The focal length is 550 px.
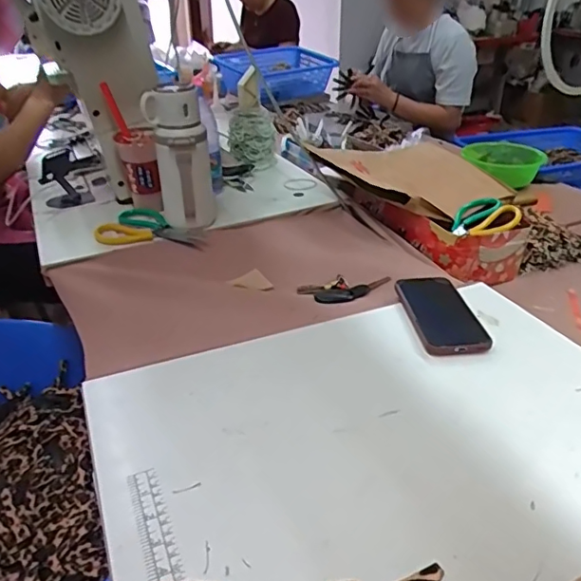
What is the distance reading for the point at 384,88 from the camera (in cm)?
174.7

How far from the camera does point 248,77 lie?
43.12 inches

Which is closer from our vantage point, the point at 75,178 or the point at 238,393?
the point at 238,393

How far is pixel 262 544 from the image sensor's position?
413 mm

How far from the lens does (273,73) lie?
6.903 feet

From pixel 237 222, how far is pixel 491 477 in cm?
57.3

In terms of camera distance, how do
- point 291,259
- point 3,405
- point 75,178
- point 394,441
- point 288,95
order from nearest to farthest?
point 394,441 → point 291,259 → point 3,405 → point 75,178 → point 288,95

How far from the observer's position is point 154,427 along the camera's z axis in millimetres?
510

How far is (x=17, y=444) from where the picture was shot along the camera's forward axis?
82.6 cm

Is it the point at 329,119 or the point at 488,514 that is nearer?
the point at 488,514

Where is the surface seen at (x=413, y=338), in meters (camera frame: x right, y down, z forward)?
(0.144, 0.056, 0.638)

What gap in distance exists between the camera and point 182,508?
440 millimetres

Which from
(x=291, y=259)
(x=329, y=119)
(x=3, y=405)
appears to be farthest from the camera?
(x=329, y=119)

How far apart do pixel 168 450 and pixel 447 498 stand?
24.8 centimetres

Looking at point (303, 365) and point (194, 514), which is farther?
point (303, 365)

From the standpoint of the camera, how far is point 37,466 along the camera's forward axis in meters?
0.797

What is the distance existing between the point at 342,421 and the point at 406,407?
7.3cm

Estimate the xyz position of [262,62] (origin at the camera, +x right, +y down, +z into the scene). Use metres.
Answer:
(-0.108, -0.884, 2.111)

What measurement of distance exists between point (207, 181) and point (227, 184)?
19.0 centimetres

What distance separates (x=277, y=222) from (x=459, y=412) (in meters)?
0.481

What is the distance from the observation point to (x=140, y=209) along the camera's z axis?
3.189 feet

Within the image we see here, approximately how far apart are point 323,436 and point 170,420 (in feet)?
0.475

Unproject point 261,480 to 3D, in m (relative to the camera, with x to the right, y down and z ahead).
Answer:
(-0.024, 0.160, 0.459)
